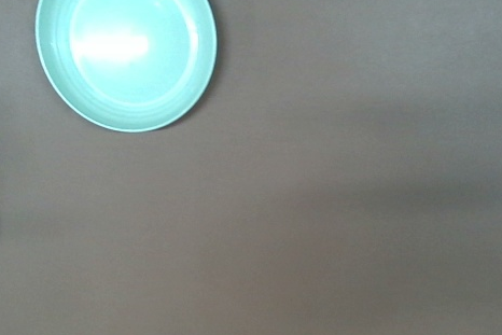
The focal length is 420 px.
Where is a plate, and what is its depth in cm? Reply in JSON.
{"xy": [127, 33], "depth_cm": 47.5}
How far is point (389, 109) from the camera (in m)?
0.514
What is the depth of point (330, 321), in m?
0.609
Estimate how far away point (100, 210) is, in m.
0.548
